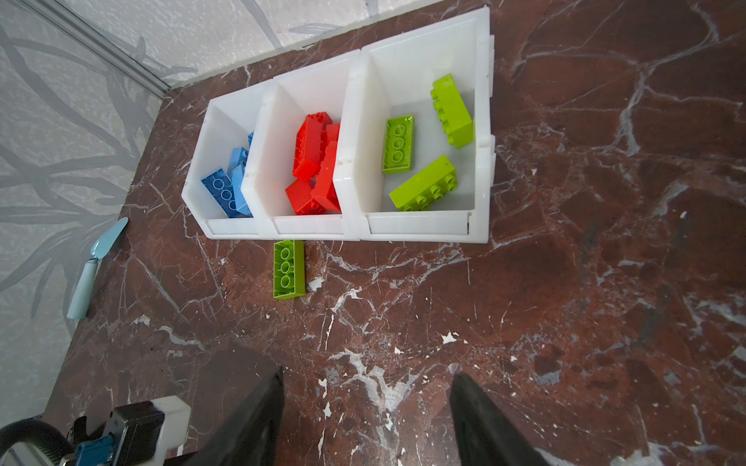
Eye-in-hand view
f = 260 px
Query: One person says the red lego at 304,204 is left of the green lego at 454,117 in the camera view; another says right. Which word did the correct person use: left or right?
Result: left
Query: If this shot were printed on clear film and looked at from the front, would the green lego at 454,117 appear on the right or left of the red lego at 304,204?
Result: right
